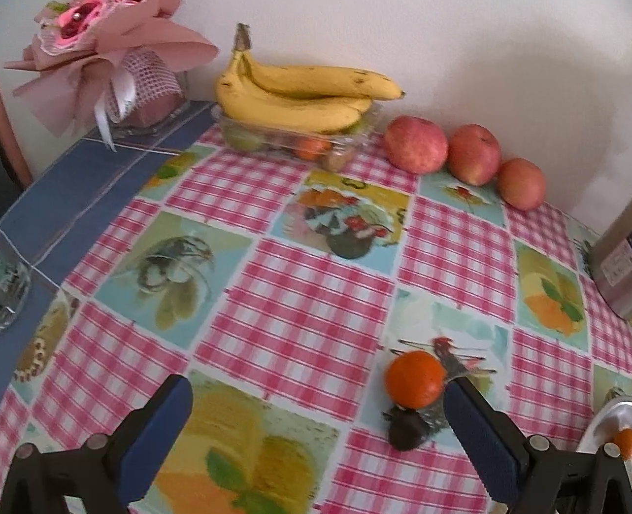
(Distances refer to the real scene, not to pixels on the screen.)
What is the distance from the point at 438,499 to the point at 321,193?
0.291 metres

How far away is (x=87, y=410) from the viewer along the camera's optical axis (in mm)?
158

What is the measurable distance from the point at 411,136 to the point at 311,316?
232mm

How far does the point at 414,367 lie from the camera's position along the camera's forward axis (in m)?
0.174

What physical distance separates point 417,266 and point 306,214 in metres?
0.114

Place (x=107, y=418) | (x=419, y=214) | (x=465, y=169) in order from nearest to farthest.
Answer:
(x=107, y=418)
(x=419, y=214)
(x=465, y=169)

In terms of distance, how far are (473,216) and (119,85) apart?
0.444 meters

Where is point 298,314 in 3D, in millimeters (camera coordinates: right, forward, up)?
(-13, 226, -44)

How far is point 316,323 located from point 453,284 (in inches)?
5.13

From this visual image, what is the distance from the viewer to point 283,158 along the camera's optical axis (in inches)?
13.64

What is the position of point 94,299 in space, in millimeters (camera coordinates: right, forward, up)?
(-198, 216, -33)

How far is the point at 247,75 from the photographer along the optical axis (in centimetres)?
31.7

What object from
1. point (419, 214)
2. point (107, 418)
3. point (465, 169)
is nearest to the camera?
point (107, 418)

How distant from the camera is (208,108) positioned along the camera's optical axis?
0.436 metres

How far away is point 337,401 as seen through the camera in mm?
187

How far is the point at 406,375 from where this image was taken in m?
0.172

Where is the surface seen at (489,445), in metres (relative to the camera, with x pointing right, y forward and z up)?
(0.051, 0.065, -0.053)

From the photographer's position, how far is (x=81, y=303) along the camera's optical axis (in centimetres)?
21.2

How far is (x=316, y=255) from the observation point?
0.852 ft

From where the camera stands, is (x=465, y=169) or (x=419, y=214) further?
(x=465, y=169)

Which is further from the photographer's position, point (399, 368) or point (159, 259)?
point (159, 259)

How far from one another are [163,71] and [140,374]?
1.164 feet

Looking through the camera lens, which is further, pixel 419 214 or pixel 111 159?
pixel 111 159
